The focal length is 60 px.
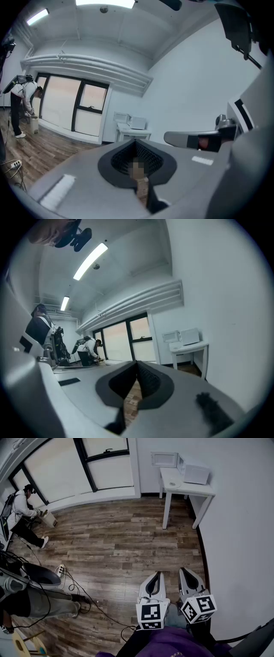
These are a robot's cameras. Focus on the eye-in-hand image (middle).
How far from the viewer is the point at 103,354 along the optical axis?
304.9 cm

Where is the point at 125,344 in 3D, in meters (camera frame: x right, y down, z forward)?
(-0.505, 0.638, 2.492)

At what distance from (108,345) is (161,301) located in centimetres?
289.5

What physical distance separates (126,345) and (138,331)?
727 millimetres

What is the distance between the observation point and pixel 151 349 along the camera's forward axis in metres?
2.04

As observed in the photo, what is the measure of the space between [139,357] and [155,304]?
6.228 ft

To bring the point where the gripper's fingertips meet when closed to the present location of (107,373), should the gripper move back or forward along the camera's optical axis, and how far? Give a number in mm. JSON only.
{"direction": "back", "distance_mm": 46}

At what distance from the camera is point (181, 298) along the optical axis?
143.0 centimetres

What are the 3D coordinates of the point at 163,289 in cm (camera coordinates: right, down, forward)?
(61.8, -95.6, 137.5)

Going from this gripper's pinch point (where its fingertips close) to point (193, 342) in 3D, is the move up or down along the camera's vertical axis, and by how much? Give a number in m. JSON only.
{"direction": "down", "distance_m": 0.173}

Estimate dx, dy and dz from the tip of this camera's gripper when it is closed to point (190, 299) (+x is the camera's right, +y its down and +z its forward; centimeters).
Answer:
(102.7, -62.1, 87.4)

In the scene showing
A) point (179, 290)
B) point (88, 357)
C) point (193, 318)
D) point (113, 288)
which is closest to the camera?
point (193, 318)

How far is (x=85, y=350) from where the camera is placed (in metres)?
1.67

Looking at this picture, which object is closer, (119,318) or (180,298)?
(180,298)

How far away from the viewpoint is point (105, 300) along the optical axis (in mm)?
2461

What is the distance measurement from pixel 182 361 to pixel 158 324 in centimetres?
122.3

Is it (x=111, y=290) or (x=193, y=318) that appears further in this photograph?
(x=111, y=290)

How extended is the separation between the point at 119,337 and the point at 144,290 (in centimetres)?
199.7

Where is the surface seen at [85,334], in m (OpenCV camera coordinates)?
(-3.330, 0.339, 3.430)

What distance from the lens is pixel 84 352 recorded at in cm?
160.9

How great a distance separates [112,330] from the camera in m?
2.82

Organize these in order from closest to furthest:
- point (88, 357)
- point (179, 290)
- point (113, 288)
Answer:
point (179, 290), point (88, 357), point (113, 288)

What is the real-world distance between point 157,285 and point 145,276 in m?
0.92

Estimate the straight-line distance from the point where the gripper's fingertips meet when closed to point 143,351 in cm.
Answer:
218.4

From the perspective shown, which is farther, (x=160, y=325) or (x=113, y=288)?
(x=113, y=288)

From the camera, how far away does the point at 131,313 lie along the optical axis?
2090 mm

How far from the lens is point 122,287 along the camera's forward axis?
2.11 metres
